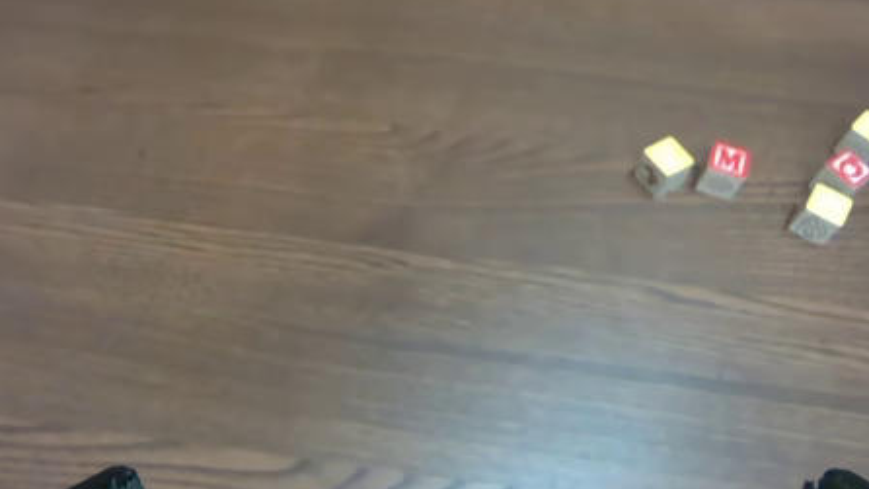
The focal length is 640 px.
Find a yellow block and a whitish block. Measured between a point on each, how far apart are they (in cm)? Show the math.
Yellow block: at (831, 203), depth: about 48.3 cm
Whitish block: at (667, 162), depth: about 49.3 cm
Offset in the image plane: about 12.8 cm
Depth offset = 49.3 - 48.3 = 1.0 cm
Straight-line distance = sqrt(offset in the image plane^2 + depth offset^2) = sqrt(12.8^2 + 1.0^2) = 12.8 cm
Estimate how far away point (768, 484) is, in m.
0.412
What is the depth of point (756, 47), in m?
0.604
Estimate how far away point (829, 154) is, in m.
0.545
